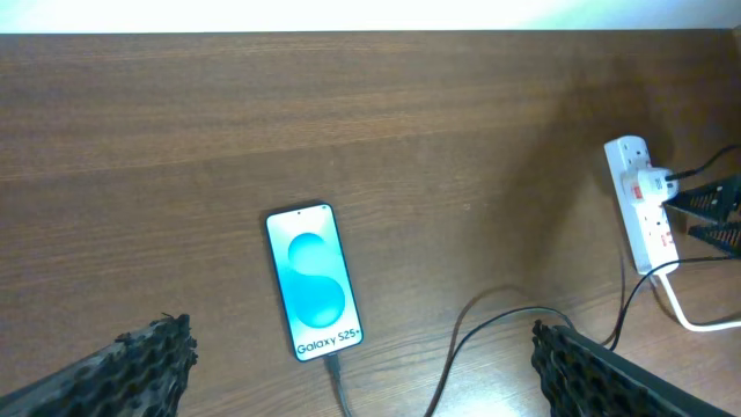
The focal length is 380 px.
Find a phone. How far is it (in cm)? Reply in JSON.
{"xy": [320, 306], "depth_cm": 40.3}
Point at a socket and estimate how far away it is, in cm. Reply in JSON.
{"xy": [626, 151], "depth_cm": 55.7}
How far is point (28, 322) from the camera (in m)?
0.33
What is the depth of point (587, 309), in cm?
51.7
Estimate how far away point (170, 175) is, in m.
0.39
